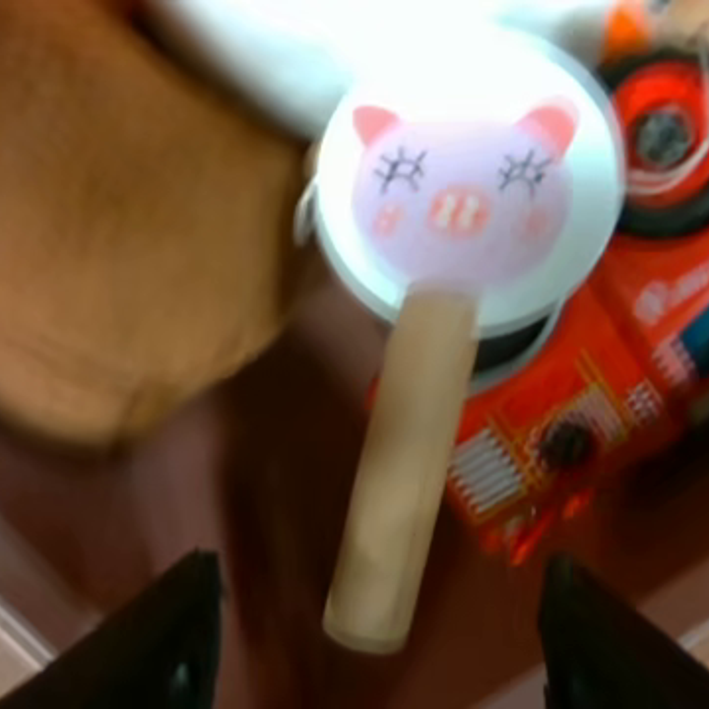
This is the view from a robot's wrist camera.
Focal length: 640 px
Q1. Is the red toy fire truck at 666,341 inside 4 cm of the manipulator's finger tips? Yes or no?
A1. no

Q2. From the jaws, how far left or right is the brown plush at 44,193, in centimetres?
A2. For the brown plush at 44,193: 5.2 cm to the left.

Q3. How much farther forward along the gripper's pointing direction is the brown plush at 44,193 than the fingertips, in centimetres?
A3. The brown plush at 44,193 is 2.8 cm ahead.

